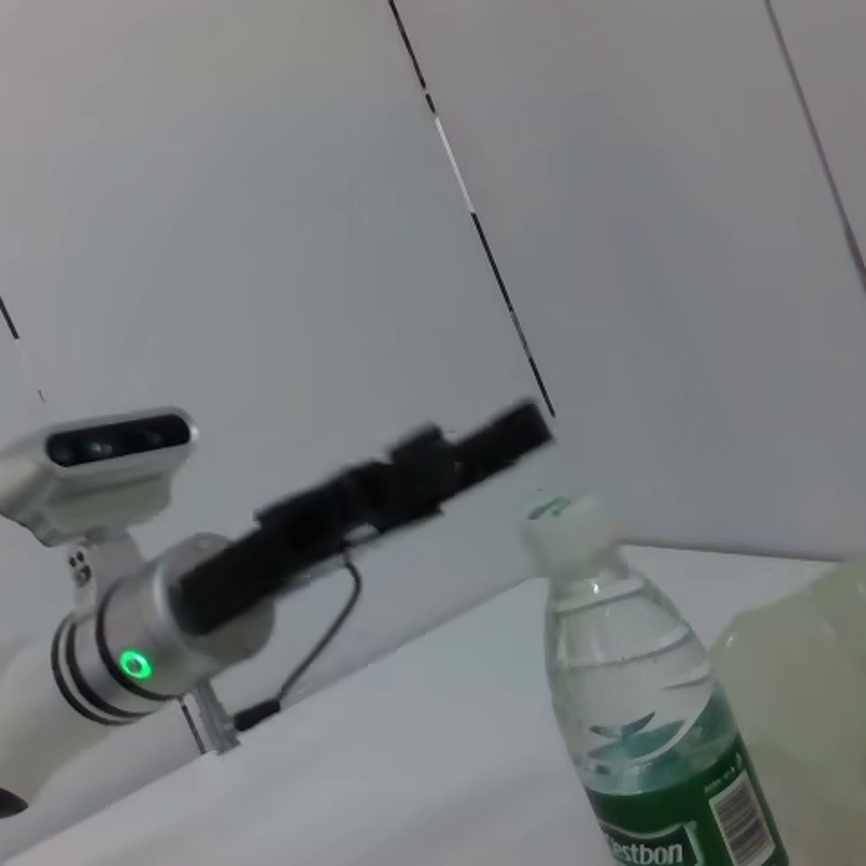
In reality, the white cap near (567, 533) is 1.2 inches wide.
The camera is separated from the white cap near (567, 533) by 15.0 inches.
